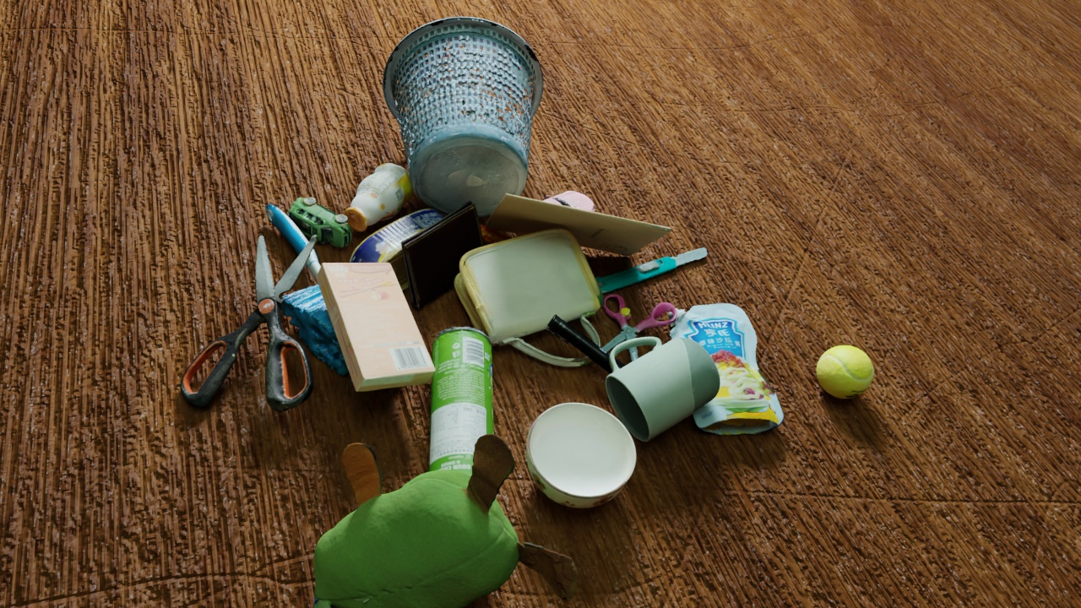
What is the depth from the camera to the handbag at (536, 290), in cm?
95.5
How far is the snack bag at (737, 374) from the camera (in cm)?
95.2
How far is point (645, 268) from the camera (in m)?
1.054
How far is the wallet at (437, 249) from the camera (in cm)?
96.3
